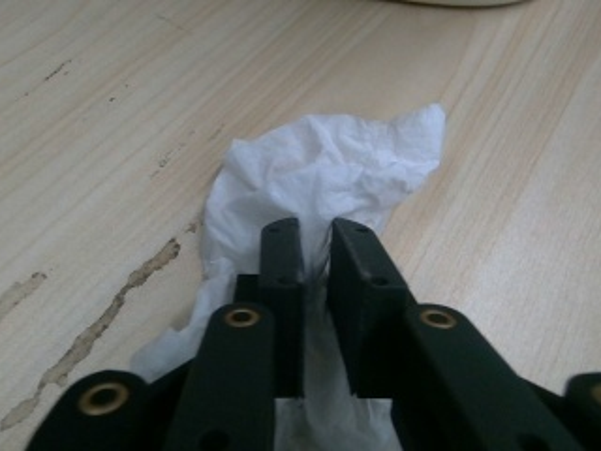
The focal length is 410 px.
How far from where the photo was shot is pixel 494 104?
0.148 m

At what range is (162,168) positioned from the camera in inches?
5.02

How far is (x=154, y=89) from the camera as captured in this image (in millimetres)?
141

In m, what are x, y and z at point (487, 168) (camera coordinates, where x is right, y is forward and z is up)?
(0.061, 0.136, 0.019)

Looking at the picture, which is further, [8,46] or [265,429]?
[8,46]

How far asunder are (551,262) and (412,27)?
0.102 metres

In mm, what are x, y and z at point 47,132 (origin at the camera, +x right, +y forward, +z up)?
(-84, 130, 31)

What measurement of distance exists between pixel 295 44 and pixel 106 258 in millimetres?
104

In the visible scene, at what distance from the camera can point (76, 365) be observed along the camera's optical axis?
0.329ft

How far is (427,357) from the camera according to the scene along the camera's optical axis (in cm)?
6.2

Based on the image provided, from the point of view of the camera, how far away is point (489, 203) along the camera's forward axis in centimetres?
13.0

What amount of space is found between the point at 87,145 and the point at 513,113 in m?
0.146

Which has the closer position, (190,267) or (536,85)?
(190,267)

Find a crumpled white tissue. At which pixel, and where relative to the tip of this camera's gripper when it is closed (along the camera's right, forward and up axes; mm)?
[331, 173], offset (5, -9, 21)

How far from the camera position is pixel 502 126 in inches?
5.67

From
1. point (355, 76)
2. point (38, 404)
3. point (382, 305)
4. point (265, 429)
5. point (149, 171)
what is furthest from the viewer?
point (355, 76)

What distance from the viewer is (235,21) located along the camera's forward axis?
0.159 metres

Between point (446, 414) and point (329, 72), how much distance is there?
12.5cm
